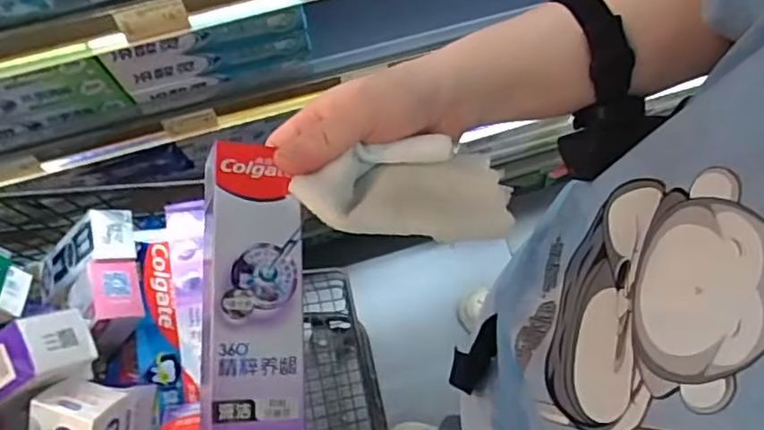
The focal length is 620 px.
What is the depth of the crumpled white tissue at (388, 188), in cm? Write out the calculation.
Endpoints: (289, 190), (512, 190)
Actual size: about 12.8 cm
Apparent size = 512 - 289 = 223 px
Distance = focal length * actual size / apparent size = 620 * 12.8 / 223 = 35.6 cm
